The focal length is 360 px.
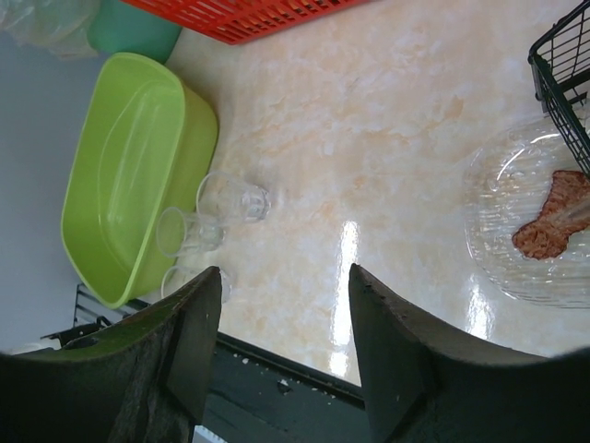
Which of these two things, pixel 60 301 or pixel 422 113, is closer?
pixel 422 113

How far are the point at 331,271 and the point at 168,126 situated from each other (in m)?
0.382

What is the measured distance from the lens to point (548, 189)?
27.9 cm

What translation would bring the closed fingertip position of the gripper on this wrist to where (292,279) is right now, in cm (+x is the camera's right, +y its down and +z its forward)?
(0.1, 4.4, 27.6)

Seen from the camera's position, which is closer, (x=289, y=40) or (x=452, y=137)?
(x=452, y=137)

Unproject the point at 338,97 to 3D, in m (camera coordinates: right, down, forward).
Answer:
(0.049, -0.141, 0.400)

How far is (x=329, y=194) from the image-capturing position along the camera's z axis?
401 millimetres

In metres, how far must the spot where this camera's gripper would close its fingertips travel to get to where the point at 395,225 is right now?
0.229

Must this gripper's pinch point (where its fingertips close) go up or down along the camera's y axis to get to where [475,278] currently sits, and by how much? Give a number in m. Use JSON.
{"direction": "down", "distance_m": 0.026}

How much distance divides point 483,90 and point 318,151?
0.174 m

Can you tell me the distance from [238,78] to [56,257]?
1.762 ft

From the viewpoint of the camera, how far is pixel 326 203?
1.320ft

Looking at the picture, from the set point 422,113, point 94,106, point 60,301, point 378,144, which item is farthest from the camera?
point 60,301

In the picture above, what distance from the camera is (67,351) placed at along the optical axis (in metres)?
0.068

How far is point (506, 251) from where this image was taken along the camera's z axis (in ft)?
0.962

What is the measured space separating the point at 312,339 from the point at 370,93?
0.895 ft

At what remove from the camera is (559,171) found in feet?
0.883

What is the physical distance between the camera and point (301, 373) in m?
0.409

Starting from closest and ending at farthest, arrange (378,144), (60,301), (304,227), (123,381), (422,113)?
(123,381), (422,113), (378,144), (304,227), (60,301)

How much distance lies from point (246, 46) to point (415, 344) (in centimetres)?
50.9

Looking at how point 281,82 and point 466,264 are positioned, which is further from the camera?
point 281,82

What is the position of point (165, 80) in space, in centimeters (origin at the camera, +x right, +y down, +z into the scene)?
(-20.4, -22.7, 56.7)

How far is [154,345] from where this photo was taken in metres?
0.075

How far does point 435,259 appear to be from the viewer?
328 mm

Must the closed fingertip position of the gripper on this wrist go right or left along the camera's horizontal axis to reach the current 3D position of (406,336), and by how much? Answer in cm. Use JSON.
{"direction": "right", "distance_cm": 2.8}

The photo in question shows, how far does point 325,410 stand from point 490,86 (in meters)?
0.353

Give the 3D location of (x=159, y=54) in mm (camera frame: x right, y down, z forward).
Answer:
(-224, -281, 595)
